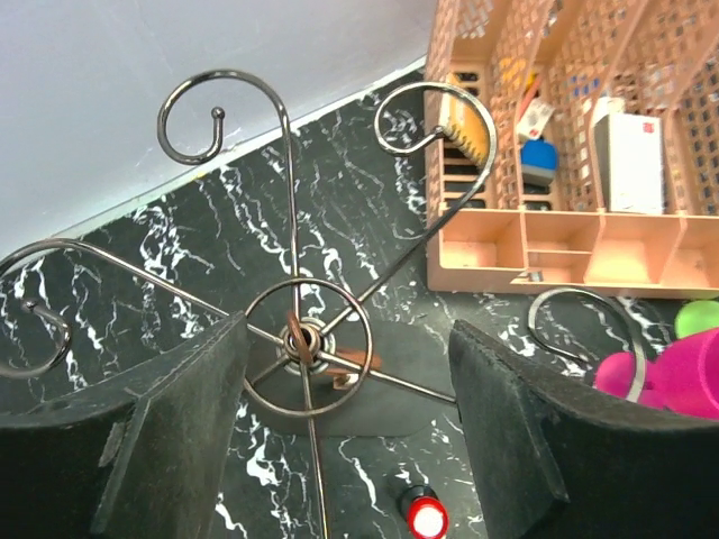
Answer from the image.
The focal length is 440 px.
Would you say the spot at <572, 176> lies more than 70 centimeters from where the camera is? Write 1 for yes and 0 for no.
0

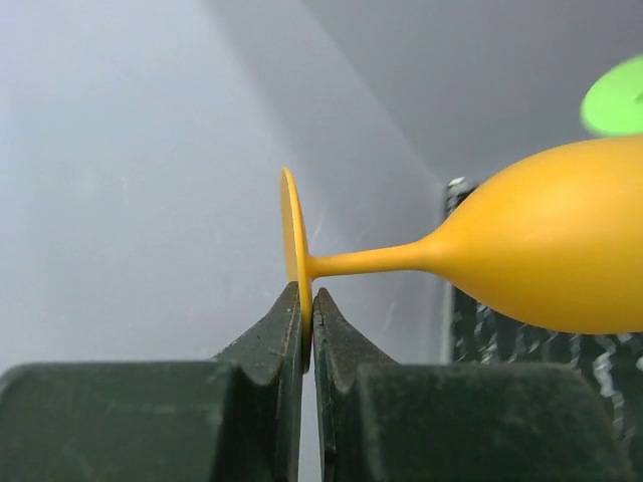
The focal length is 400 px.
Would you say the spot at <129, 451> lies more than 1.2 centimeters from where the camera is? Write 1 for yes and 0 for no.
1

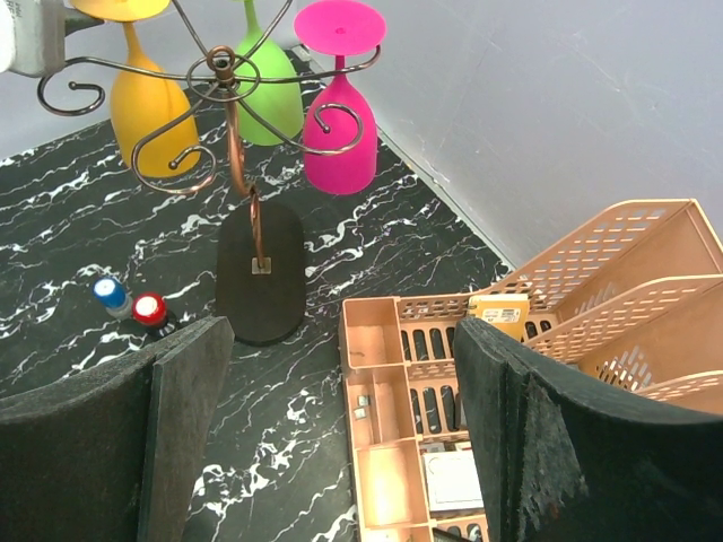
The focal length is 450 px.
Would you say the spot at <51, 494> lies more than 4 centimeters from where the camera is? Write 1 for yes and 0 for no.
1

